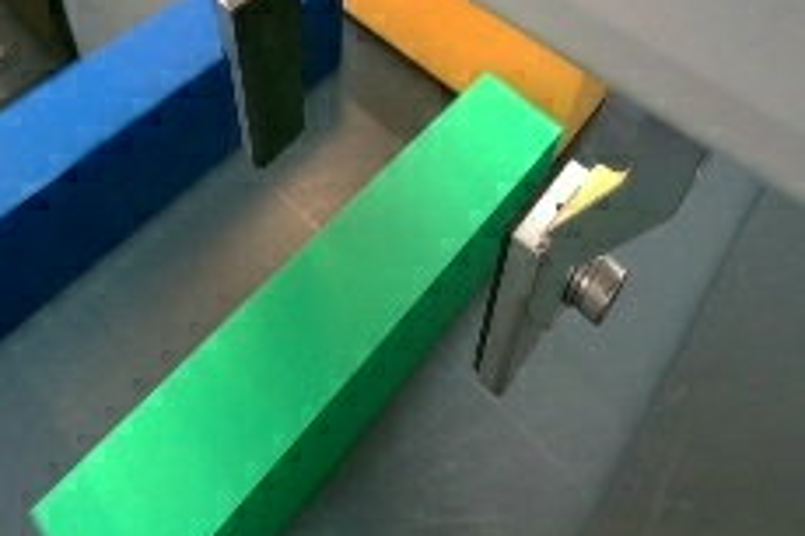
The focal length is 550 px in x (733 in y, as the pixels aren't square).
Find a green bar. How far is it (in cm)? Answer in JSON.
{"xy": [173, 509], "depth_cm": 14.0}
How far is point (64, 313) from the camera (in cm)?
20.8
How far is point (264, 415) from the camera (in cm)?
15.3
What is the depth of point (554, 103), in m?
0.233
